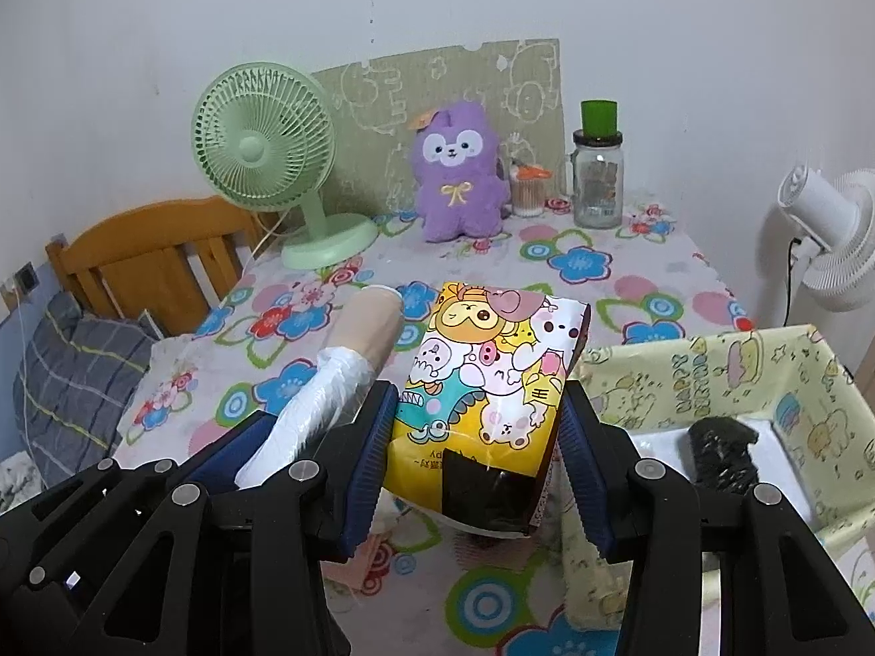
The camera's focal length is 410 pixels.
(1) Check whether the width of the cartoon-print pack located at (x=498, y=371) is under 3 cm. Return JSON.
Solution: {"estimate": false}
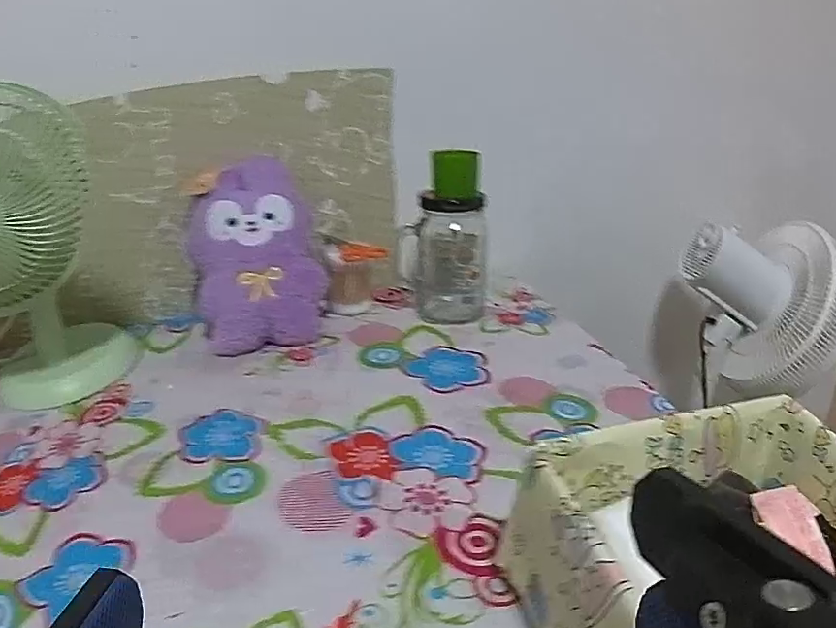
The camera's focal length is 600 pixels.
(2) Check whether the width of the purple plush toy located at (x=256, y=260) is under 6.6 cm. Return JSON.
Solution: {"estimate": false}
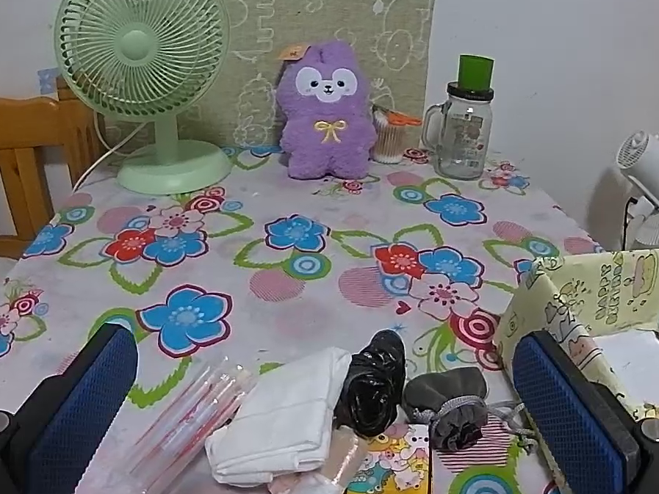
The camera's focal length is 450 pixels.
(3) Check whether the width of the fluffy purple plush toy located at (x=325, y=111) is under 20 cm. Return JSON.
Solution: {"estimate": true}
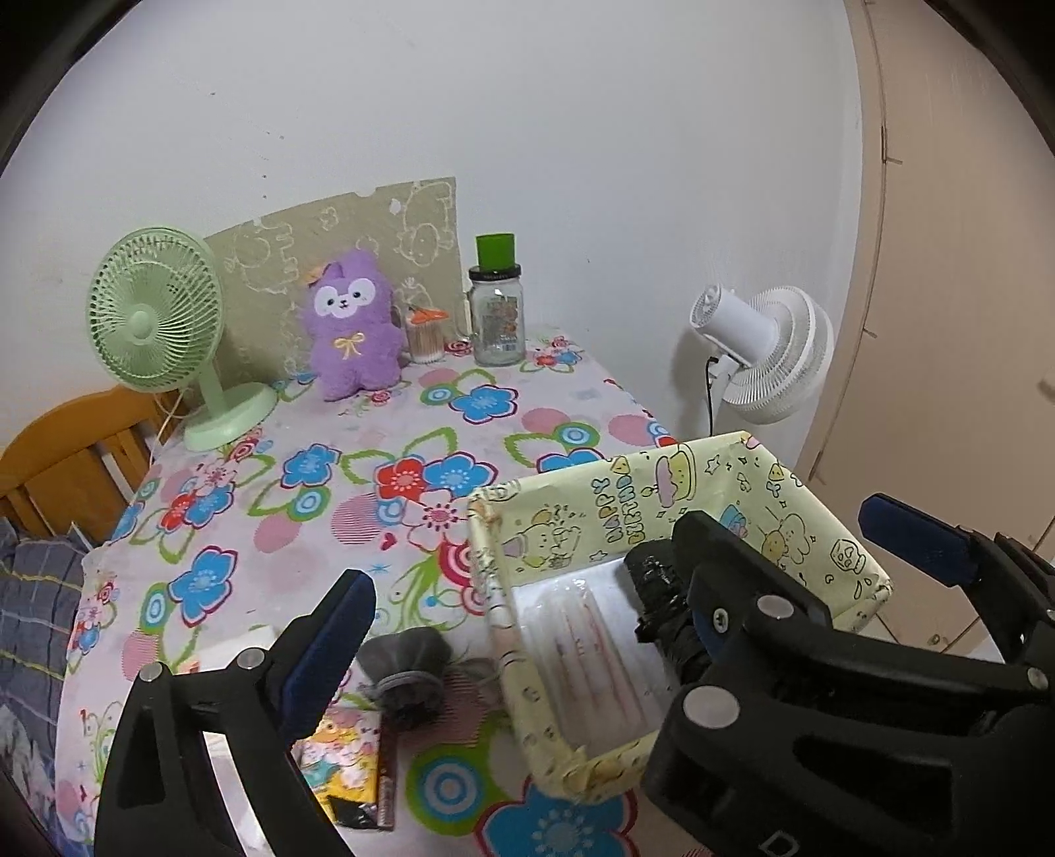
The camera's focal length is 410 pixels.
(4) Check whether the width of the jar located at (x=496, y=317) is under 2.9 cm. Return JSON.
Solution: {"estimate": false}
